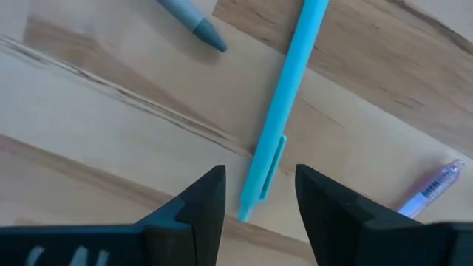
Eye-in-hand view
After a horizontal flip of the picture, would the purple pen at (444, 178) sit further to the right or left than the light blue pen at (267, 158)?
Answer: left
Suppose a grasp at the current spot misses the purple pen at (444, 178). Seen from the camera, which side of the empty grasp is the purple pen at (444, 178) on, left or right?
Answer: right
